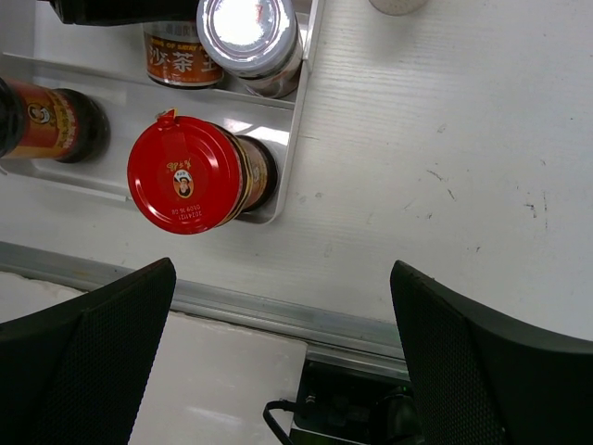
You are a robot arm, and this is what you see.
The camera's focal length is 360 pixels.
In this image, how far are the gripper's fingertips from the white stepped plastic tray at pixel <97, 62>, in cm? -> 30.6 centimeters.
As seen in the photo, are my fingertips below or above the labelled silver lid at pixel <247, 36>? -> Below.
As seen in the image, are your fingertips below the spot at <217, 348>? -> No.
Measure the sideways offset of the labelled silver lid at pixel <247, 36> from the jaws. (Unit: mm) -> Left by 25 millimeters.
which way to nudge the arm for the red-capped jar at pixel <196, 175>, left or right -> Left.
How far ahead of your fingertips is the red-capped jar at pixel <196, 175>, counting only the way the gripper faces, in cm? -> 6.2 centimeters.
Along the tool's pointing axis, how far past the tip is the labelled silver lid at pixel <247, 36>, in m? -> 0.148 meters.
